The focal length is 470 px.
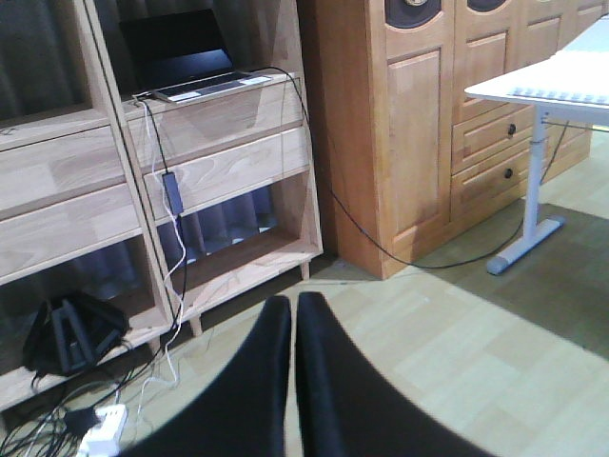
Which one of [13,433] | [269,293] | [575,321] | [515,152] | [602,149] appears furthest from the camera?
[602,149]

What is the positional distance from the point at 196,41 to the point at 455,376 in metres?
1.228

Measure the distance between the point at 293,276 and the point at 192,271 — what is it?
0.377 metres

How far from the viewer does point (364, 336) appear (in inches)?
56.79

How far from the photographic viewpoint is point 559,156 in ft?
7.640

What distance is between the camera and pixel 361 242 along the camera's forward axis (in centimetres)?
171.1

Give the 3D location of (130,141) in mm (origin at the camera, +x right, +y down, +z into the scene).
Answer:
(-422, -174, 1226)

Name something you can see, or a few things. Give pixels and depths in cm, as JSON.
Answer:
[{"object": "shelf", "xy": [224, 162], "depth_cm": 140.0}, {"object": "laptop", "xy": [186, 57], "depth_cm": 142.5}, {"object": "power strip", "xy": [100, 433], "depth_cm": 120.2}, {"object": "black bag", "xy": [71, 328], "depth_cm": 133.5}]

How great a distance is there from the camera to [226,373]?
0.083 m

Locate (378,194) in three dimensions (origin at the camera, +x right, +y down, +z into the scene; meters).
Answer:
(0.289, -0.047, 1.603)

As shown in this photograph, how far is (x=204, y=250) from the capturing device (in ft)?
6.097

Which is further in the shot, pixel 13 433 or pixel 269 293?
pixel 269 293

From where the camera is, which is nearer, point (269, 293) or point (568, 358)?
point (568, 358)

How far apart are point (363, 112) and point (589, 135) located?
5.443 feet

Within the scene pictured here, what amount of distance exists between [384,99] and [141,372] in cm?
113.1

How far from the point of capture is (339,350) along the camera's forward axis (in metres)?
0.088

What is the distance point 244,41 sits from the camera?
65.15 inches

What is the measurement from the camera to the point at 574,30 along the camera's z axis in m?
2.102
